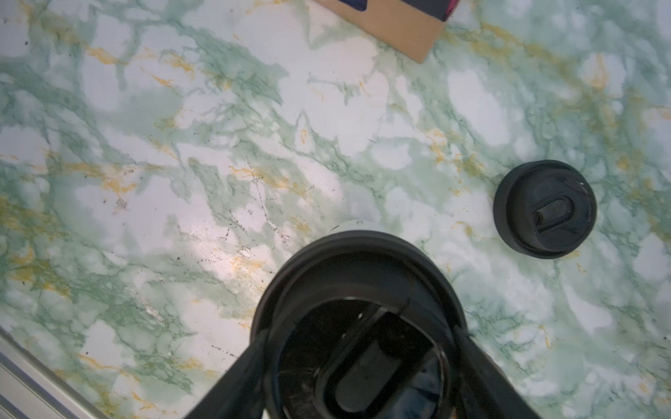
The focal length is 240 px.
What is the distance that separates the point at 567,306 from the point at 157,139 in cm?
44.6

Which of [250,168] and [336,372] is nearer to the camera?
[336,372]

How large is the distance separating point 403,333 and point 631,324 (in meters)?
0.358

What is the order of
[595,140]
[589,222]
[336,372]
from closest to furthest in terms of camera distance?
[336,372], [589,222], [595,140]

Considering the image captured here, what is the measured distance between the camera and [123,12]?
0.762 feet

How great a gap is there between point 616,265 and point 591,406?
0.491ft

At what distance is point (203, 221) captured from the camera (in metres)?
0.242

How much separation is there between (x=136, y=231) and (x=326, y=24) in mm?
258

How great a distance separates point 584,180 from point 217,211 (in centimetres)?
34.8

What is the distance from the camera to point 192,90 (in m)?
0.236

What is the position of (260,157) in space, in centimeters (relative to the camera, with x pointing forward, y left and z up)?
(23.9, 7.1, 4.7)

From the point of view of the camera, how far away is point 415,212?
24.1 cm

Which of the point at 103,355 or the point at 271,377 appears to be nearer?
the point at 271,377

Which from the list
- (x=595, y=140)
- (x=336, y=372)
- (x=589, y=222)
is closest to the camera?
(x=336, y=372)

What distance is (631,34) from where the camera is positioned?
234 mm

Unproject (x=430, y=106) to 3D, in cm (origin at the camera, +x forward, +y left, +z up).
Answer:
(23.6, -9.6, 9.6)

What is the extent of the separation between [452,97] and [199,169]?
256 millimetres

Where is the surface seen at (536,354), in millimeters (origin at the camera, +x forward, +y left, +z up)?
(249, -216, -146)

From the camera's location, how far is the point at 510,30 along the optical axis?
0.232 m

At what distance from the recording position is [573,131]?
0.238 metres

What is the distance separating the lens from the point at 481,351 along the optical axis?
72 millimetres

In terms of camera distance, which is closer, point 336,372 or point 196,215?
point 336,372

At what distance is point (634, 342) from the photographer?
0.249 m
